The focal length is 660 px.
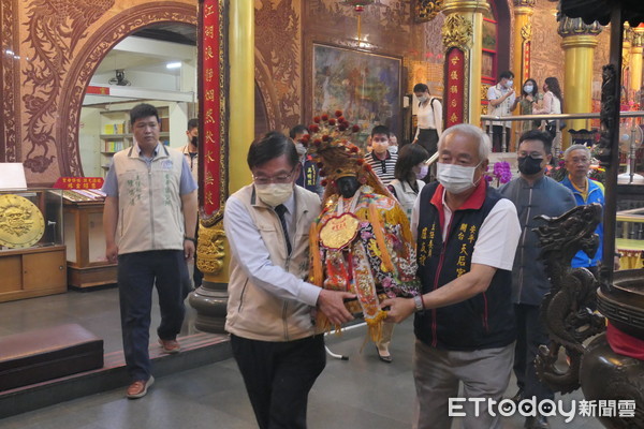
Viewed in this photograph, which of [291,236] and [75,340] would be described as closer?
[291,236]

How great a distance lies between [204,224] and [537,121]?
5.88 metres

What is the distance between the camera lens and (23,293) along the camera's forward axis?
20.7ft

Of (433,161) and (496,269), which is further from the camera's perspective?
(433,161)

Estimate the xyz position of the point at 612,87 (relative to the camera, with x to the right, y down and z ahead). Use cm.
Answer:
(89, -39, 201)

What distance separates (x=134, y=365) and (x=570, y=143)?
8654mm

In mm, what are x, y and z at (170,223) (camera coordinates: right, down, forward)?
(-911, 55, 3939)

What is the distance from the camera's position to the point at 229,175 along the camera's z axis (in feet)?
16.6

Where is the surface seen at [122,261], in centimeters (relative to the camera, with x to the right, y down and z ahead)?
(-118, 28, 389)

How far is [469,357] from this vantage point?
2.23 metres

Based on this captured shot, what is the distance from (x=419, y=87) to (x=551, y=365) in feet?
23.2

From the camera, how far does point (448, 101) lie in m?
8.30

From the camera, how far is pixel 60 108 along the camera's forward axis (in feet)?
23.5

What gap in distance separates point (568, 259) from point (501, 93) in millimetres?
8290

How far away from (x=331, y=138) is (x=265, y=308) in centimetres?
62

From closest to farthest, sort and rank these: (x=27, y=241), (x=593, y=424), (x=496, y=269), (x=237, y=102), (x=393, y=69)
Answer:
(x=496, y=269), (x=593, y=424), (x=237, y=102), (x=27, y=241), (x=393, y=69)

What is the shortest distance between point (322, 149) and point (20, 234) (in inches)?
200

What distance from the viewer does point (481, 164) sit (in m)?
2.26

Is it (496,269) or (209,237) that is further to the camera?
(209,237)

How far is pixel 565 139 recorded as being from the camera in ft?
35.3

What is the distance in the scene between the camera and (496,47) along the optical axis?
14055mm

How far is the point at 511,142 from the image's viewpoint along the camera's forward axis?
12.0m

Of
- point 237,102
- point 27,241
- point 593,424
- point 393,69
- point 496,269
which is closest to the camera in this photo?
point 496,269
